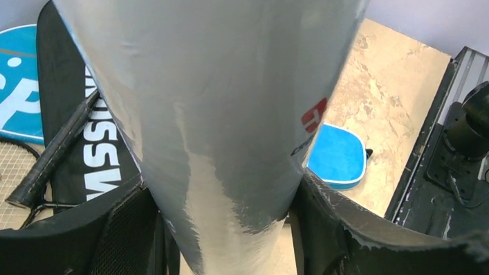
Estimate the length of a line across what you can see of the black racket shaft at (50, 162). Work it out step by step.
True size ≈ 16.4 cm
Edge pixels: (18, 206), (92, 108)
Size in pixels = √((92 - 18)² + (206 - 108)²) = 123 px
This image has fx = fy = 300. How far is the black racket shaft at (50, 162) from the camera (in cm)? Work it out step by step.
Distance from the camera = focal length × true size / size in pixels = 300 × 16.4 / 123 = 40.0 cm
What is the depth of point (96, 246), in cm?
7.5
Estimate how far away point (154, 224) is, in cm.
12.3
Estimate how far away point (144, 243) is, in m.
0.11
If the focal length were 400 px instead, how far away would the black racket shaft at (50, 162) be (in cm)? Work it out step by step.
Distance from the camera = focal length × true size / size in pixels = 400 × 16.4 / 123 = 53.3 cm
